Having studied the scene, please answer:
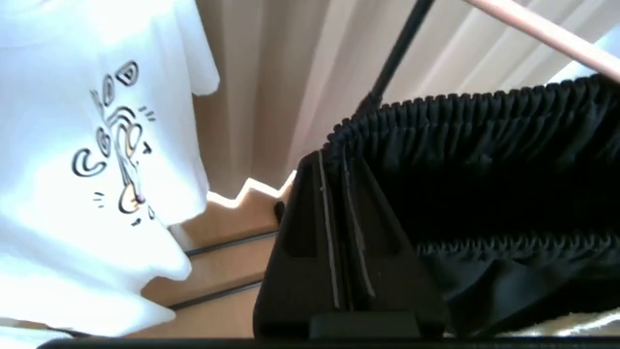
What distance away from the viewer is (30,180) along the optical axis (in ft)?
0.924

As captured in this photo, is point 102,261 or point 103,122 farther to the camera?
point 102,261

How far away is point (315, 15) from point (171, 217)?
57.7cm

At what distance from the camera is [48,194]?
0.306 m

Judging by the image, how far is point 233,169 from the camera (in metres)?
1.024

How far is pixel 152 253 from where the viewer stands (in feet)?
1.894

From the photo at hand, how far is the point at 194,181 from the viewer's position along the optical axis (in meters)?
0.766

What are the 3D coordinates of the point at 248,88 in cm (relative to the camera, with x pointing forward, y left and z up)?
(80.3, 15.2, 22.2)

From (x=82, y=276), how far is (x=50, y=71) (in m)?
0.233

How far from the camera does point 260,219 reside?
126.6 cm

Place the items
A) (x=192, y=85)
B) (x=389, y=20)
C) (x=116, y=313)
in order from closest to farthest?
(x=116, y=313)
(x=192, y=85)
(x=389, y=20)

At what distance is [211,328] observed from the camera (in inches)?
40.53

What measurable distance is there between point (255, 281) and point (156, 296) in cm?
32.9

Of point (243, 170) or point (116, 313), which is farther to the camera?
point (243, 170)

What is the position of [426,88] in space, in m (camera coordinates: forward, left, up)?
(1.000, -0.379, 0.277)

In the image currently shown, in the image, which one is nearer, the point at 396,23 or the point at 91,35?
the point at 91,35

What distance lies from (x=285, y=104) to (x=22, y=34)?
66.2cm

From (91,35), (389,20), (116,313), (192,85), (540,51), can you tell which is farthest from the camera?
(540,51)

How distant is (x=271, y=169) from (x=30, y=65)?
0.947 meters

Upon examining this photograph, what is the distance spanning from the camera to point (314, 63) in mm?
711

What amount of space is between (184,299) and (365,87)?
900 millimetres

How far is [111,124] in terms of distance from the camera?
39.4 centimetres

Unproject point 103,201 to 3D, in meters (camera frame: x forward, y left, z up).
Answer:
(0.381, 0.251, -0.032)
